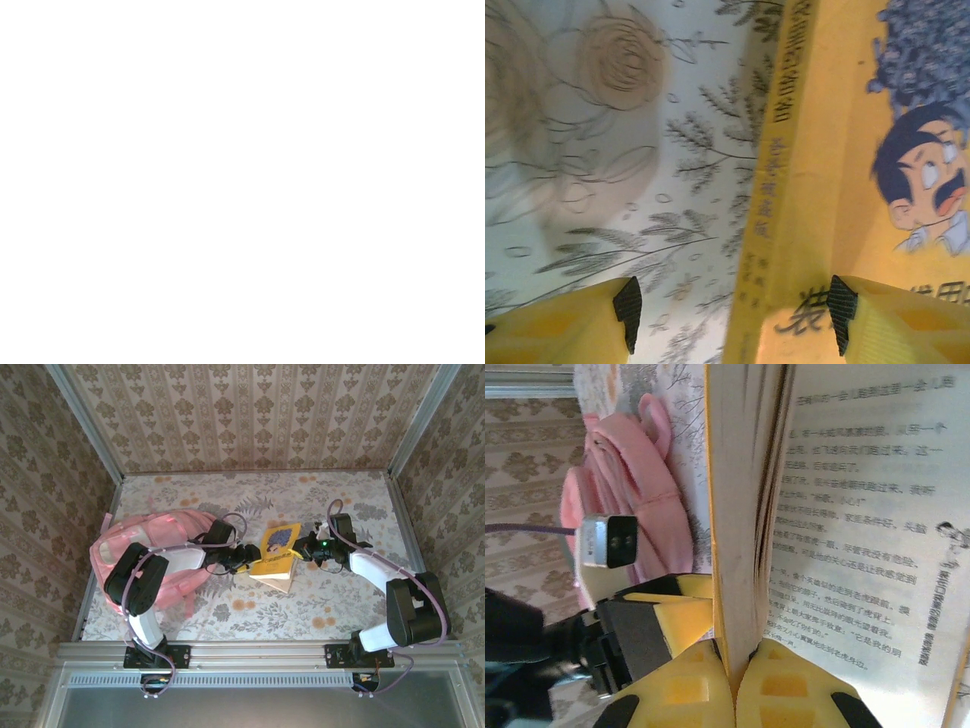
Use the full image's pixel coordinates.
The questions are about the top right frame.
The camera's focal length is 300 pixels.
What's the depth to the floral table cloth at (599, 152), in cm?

8.9 cm

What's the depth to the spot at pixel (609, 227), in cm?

9.9 cm

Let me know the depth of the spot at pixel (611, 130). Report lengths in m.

0.090 m

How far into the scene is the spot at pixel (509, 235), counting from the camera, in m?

0.078 m

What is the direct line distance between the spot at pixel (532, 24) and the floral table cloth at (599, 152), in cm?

3.5 cm

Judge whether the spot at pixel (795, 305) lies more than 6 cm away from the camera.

Yes

